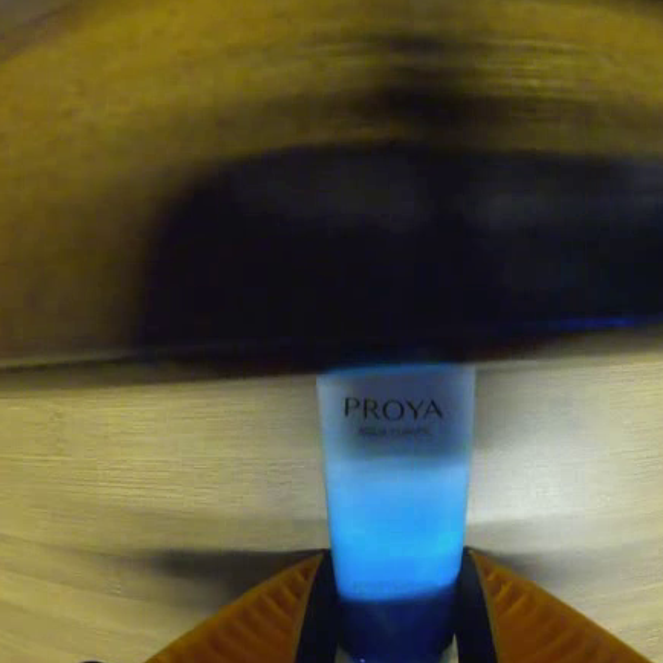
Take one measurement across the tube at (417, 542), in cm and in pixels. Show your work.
Real size: about 3.1 cm
Edges: (330, 542), (465, 542)
Size in pixels = 465 - 330 = 135 px
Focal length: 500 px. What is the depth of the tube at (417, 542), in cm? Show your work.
Depth = focal length * real size / size in pixels = 500 * 3.1 / 135 = 11.5 cm
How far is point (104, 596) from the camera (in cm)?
15.0
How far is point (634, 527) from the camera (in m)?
0.149
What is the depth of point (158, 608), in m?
0.149
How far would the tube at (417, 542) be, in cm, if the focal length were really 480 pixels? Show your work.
Depth = focal length * real size / size in pixels = 480 * 3.1 / 135 = 11.0 cm
